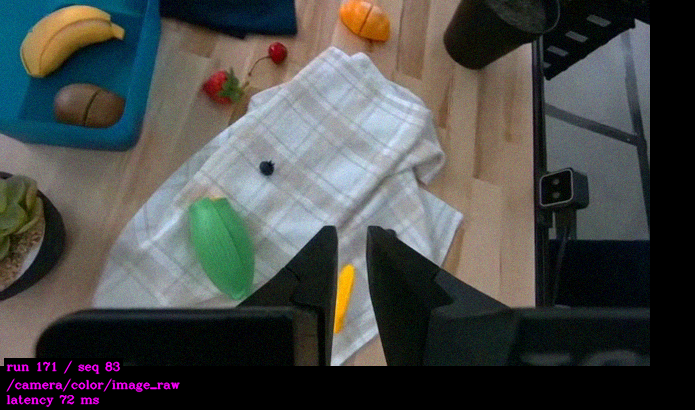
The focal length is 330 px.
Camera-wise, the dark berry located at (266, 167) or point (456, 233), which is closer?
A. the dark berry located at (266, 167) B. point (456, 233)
A
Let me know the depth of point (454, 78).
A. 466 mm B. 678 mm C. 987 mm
A
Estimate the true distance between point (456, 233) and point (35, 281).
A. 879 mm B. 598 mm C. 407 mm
C
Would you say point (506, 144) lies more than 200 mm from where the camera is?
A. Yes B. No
A
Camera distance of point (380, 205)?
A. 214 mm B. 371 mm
B
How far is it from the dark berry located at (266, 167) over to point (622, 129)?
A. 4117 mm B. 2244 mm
B
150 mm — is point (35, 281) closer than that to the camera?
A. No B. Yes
A
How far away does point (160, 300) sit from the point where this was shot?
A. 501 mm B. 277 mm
B
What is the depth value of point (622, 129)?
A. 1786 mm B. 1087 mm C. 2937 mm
A
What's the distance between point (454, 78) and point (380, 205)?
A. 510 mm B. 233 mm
B
